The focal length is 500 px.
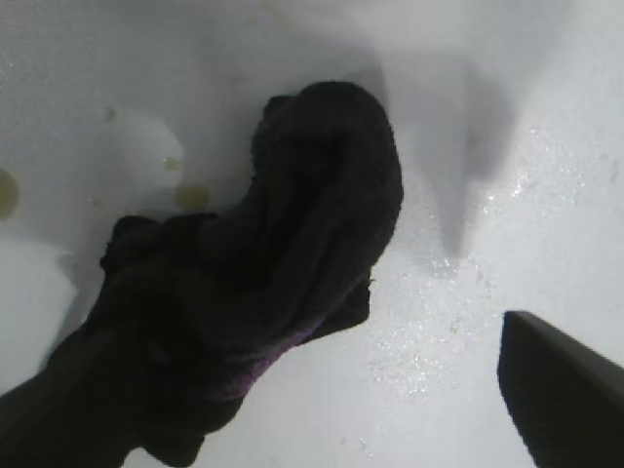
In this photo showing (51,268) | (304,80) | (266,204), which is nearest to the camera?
(266,204)

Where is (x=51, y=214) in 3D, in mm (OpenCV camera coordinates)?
(-80, -3, 153)

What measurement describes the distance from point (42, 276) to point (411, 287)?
0.387ft

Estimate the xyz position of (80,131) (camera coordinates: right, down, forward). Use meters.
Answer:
(-0.066, -0.026, 0.142)

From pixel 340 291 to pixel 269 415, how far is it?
0.089 meters

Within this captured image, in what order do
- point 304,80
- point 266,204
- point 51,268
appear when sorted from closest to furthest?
point 266,204
point 304,80
point 51,268

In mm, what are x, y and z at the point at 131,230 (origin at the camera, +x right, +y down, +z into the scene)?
(-52, 2, 143)

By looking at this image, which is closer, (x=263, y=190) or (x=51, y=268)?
(x=263, y=190)

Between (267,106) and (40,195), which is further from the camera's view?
(40,195)

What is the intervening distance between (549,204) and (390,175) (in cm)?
5.9

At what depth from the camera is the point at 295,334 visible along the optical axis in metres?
0.113

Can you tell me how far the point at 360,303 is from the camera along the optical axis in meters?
0.145

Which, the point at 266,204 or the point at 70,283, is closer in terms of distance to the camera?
the point at 266,204

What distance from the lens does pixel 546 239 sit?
0.491 feet

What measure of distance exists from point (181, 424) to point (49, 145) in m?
0.086

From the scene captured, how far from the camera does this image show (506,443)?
17.9 centimetres

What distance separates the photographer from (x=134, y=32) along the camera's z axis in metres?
0.131

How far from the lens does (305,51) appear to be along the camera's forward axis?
0.431ft

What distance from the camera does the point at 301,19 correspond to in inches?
5.05

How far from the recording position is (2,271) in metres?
0.161

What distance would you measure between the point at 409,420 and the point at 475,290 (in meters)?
0.055

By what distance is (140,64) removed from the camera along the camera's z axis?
13.4 centimetres
